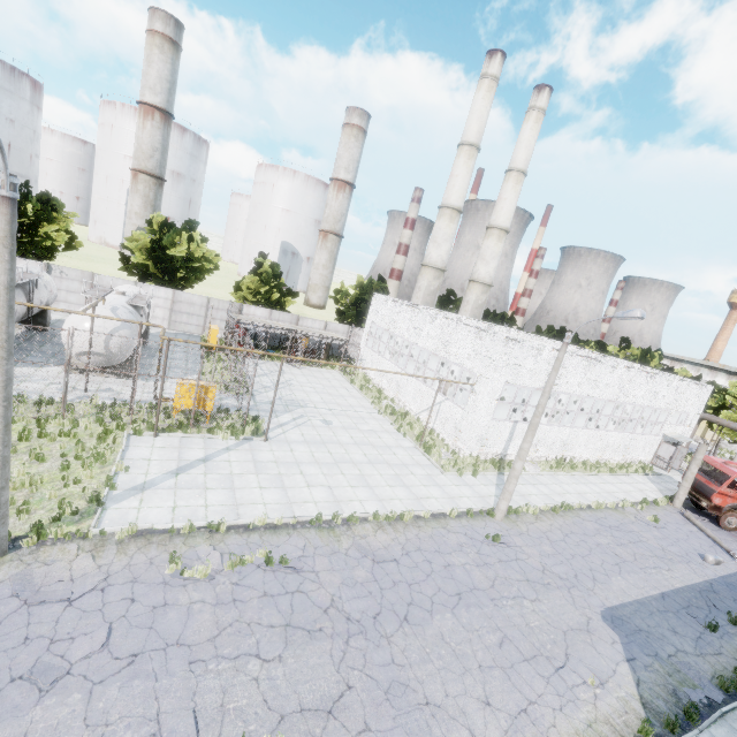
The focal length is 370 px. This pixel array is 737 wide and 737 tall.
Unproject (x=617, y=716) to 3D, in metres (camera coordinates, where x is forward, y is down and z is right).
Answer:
(9.40, 8.88, 6.36)

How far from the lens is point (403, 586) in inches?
460

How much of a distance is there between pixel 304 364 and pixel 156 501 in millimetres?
22345

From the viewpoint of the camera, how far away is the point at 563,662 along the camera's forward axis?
34.6 ft

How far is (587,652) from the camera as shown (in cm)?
1111

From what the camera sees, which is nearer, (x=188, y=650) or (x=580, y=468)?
(x=188, y=650)

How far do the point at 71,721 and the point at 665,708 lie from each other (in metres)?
14.1

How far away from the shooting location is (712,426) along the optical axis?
1496 inches

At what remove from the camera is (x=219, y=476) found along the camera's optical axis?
1471cm

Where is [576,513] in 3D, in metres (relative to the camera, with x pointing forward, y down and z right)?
(19.81, 7.77, 11.18)

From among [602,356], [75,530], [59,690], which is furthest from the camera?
[602,356]

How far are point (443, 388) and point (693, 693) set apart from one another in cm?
1740

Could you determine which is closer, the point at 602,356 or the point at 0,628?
the point at 0,628

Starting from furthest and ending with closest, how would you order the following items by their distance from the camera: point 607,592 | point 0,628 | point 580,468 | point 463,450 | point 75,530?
point 580,468 > point 463,450 > point 607,592 > point 75,530 > point 0,628

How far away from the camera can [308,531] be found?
42.6 ft

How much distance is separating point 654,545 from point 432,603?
47.9 ft

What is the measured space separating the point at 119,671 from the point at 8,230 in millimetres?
9233

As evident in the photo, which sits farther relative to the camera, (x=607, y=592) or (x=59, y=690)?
(x=607, y=592)

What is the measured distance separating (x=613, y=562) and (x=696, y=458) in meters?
12.9

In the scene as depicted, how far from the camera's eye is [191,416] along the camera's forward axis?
57.8 feet

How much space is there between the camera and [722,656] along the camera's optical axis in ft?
40.7

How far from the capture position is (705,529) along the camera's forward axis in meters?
21.5

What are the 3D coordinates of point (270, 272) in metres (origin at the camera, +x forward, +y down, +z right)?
(38.28, -9.99, -10.23)
